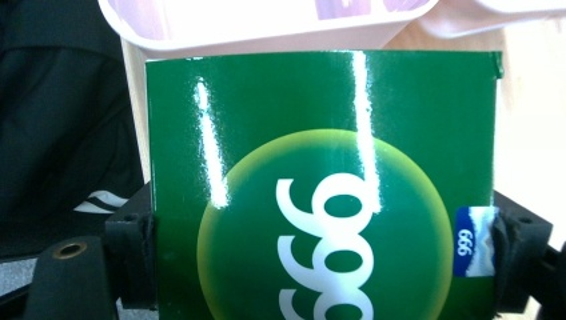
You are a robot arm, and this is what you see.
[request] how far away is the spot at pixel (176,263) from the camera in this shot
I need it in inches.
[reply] 2.7 inches.
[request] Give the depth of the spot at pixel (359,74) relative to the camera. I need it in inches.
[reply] 2.5 inches.
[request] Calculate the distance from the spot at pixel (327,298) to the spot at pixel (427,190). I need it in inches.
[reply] 1.3 inches.
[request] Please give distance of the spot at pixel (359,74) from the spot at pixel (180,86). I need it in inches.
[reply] 1.5 inches.
